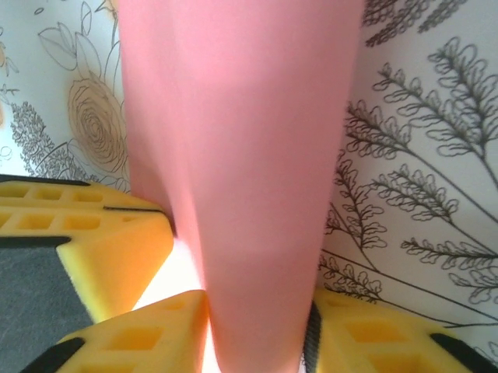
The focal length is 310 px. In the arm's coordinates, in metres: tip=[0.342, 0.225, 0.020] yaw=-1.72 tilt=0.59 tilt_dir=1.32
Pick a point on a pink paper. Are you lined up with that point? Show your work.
Pink paper: at (237, 85)
Where the gripper would land: (255, 301)
Gap right in the picture ≈ 0.003 m
Gap up in the picture ≈ 0.064 m
Picture right, in the arm's axes = (cos(yaw), sin(yaw)) = (cos(-1.72), sin(-1.72)) = (-0.149, -0.989)
Picture up, in the arm's axes = (-sin(yaw), cos(yaw)) = (0.989, -0.149)
Move = gap right × picture right + gap up × picture up = 0.003 × (-0.149, -0.989) + 0.064 × (0.989, -0.149) = (0.063, -0.013) m
New position = tip + move = (0.342, 0.225) + (0.063, -0.013) = (0.405, 0.212) m
Distance to move = √(0.063² + (-0.013)²) = 0.064 m
Lined up (within 0.02 m)? 0.064 ≥ 0.02, so no
